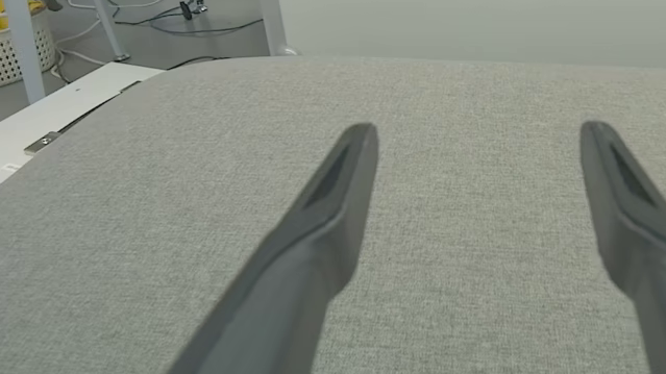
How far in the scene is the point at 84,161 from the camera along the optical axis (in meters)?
0.396

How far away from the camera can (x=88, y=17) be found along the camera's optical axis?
1.634 m

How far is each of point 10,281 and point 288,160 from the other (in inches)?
6.00

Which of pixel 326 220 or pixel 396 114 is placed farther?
pixel 396 114

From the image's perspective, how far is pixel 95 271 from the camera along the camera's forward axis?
30.3 centimetres

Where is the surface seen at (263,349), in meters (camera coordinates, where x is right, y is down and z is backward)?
(-0.008, 0.020, -0.069)

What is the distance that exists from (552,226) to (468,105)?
13.6 cm

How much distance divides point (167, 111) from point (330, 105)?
0.131 metres

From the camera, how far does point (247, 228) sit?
0.305 metres

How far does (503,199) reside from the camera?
285 millimetres

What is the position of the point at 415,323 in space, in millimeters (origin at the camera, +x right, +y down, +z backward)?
(38, 62, -240)

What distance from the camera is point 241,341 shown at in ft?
0.227

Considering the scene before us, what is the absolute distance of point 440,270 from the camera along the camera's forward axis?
0.257 metres

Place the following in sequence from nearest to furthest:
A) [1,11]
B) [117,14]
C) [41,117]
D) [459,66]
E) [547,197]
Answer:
[547,197], [459,66], [41,117], [1,11], [117,14]

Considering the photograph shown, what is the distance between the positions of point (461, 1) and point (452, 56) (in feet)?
0.276

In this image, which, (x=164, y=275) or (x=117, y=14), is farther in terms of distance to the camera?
(x=117, y=14)

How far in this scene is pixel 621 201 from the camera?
0.253ft

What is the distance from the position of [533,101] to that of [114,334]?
0.963 ft

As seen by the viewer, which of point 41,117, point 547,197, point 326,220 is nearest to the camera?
point 326,220

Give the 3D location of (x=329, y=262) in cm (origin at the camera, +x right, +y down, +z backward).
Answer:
(0.0, 1.1, -8.3)

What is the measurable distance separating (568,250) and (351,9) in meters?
0.541

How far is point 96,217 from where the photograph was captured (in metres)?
0.339
